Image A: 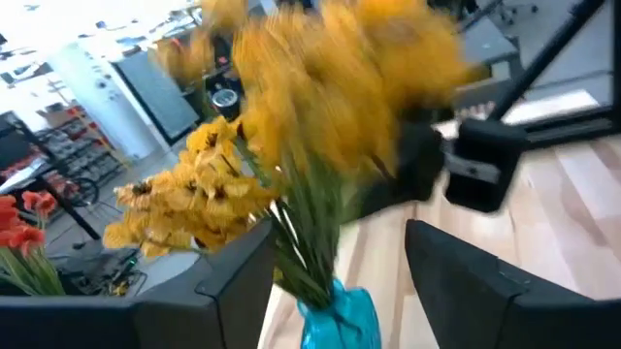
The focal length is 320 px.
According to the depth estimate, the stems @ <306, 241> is 21.8 centimeters from the camera.
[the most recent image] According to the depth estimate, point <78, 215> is 305.8 centimeters from the camera.
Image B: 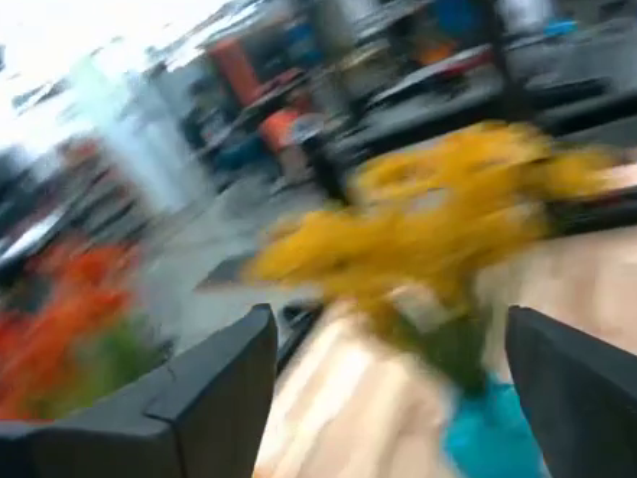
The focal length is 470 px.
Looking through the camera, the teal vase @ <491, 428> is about 32.8 centimeters away.
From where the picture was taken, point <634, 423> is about 6.2 centimeters away.
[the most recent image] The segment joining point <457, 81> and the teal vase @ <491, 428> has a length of 91.9 centimeters.
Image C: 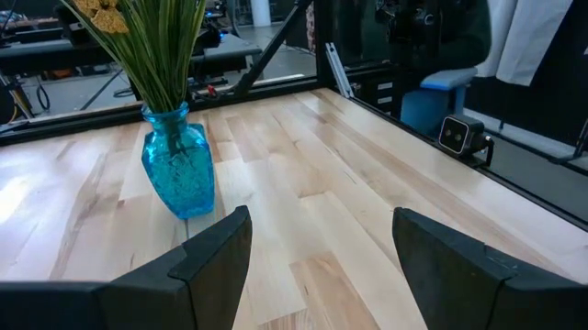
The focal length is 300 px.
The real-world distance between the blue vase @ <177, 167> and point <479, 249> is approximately 29.3 centimeters.
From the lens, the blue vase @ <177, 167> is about 31.0 centimeters away.
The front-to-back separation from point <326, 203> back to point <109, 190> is 6.2 centimeters.
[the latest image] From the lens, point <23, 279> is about 28.9 centimeters away.
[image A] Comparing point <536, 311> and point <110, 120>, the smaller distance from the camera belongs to point <536, 311>.
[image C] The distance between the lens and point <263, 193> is 38.4 centimeters.
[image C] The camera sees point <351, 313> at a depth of 23.4 centimeters.
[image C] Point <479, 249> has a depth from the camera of 7.2 centimeters.
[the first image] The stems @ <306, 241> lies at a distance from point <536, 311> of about 17.3 centimeters.
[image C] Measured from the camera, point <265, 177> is 42.0 centimeters away.
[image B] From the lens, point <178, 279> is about 439.5 centimeters away.
